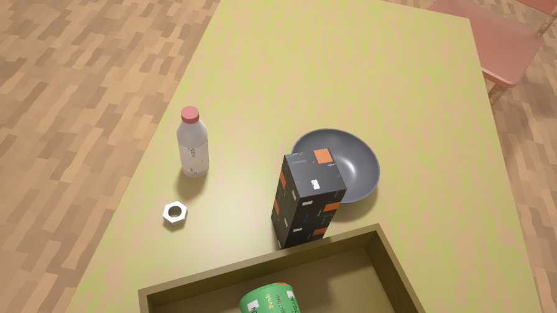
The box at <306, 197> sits 512 millimeters from the camera.
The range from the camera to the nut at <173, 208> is 687 millimeters.
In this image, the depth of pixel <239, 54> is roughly 983 millimeters.
